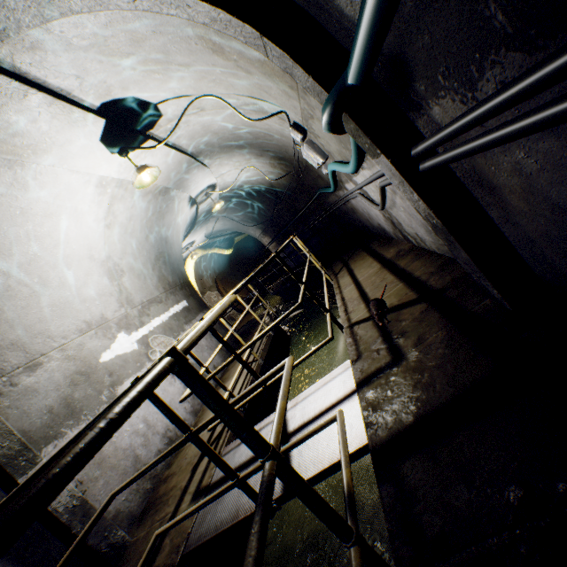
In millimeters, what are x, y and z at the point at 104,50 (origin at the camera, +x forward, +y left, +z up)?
(2580, 1633, 2116)

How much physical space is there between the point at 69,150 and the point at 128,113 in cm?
88

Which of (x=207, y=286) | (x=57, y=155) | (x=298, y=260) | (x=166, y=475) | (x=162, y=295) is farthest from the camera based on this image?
(x=207, y=286)

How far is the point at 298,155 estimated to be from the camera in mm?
5852

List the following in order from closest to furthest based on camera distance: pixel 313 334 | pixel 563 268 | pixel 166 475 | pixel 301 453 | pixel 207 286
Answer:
pixel 563 268
pixel 301 453
pixel 166 475
pixel 313 334
pixel 207 286

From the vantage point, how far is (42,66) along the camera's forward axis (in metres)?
2.50

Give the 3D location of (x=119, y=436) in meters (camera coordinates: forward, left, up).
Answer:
(3.81, 2.21, -2.05)

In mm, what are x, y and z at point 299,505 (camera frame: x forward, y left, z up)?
(3129, -171, -2449)

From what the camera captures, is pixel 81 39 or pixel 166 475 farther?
pixel 166 475

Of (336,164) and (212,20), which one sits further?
(336,164)

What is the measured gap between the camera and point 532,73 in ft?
2.25

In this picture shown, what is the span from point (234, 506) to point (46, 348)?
320cm

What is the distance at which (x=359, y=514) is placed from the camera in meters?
2.54

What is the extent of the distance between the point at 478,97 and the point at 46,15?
2618 millimetres

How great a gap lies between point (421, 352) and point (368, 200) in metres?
2.60

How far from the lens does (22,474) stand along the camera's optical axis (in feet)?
8.81

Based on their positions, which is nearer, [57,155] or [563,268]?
[563,268]

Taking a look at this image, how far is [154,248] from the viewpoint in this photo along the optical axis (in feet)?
21.4

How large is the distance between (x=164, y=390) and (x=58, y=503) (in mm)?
2140

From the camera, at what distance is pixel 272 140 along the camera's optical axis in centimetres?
572

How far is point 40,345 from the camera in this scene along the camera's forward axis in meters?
3.64

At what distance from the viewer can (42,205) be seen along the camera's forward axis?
12.0 feet

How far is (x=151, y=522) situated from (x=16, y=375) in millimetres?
2258
